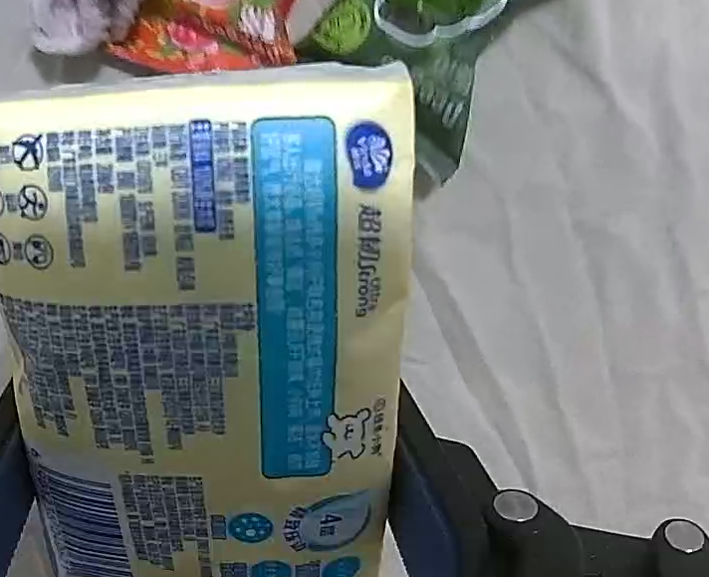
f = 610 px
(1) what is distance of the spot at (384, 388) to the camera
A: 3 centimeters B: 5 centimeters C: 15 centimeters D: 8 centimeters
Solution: D
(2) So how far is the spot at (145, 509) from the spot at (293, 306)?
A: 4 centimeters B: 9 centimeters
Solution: A
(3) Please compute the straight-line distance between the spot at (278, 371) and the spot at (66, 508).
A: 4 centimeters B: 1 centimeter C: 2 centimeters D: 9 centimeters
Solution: A
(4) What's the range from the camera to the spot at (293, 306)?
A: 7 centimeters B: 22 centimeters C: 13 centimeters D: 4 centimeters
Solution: A
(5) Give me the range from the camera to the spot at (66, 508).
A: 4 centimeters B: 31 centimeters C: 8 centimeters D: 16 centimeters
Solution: C
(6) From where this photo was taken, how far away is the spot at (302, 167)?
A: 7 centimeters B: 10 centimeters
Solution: A
